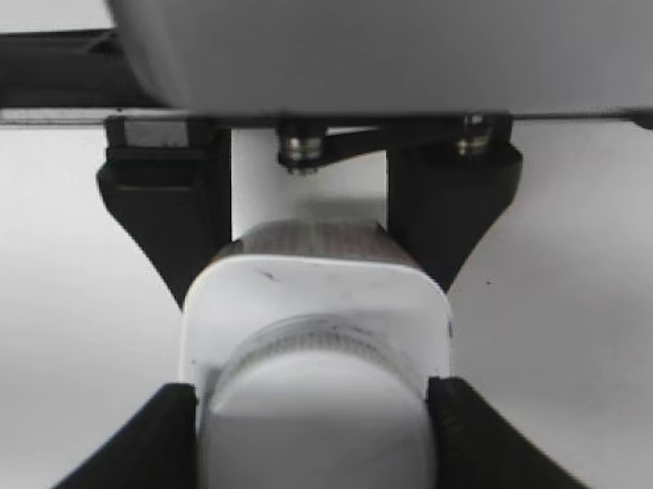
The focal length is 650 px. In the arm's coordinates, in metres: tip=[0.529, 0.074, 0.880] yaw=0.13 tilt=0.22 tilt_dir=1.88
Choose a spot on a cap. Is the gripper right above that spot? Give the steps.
Cap: pixel (315, 451)
Where the gripper would land: (311, 429)
Offset right in the picture ~ 0.002 m
Offset up in the picture ~ 0.004 m
Picture right, in the arm's axes = (cos(yaw), sin(yaw)) = (cos(0.13), sin(0.13)) = (0.992, 0.130)
Picture up, in the arm's axes = (-sin(yaw), cos(yaw)) = (-0.130, 0.992)
Move = offset right * picture right + offset up * picture up = 0.002 * (0.992, 0.130) + 0.004 * (-0.130, 0.992) = (0.001, 0.004) m
Goal = tip + move = (0.529, 0.074) + (0.001, 0.004) = (0.530, 0.078) m
Length of the move = sqrt(0.001**2 + 0.004**2) = 0.004 m
Lined up (within 0.02 m)? 0.004 < 0.02, so yes
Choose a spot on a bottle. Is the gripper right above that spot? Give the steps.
Bottle: pixel (315, 295)
Where the gripper would land: (311, 429)
Offset right in the picture ~ 0.001 m
Offset up in the picture ~ 0.022 m
Picture right, in the arm's axes = (cos(yaw), sin(yaw)) = (cos(0.13), sin(0.13)) = (0.992, 0.130)
Picture up, in the arm's axes = (-sin(yaw), cos(yaw)) = (-0.130, 0.992)
Move = offset right * picture right + offset up * picture up = 0.001 * (0.992, 0.130) + 0.022 * (-0.130, 0.992) = (-0.002, 0.022) m
Goal = tip + move = (0.529, 0.074) + (-0.002, 0.022) = (0.527, 0.096) m
Length of the move = sqrt((-0.002)**2 + 0.022**2) = 0.022 m
Lined up (within 0.02 m)? 0.022 >= 0.02, so no
